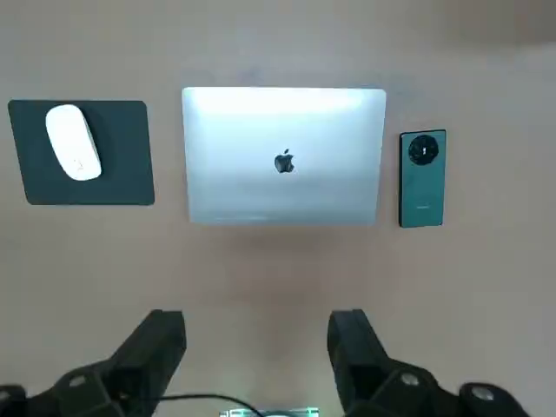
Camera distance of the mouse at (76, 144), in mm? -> Approx. 501 mm.
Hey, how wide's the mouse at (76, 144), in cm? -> Approx. 6 cm.
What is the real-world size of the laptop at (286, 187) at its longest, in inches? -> Approx. 12 in.
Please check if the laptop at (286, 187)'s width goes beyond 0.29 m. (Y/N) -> N.
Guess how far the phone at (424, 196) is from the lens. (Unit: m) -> Approx. 0.55 m.
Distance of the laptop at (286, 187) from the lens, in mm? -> Approx. 540 mm.
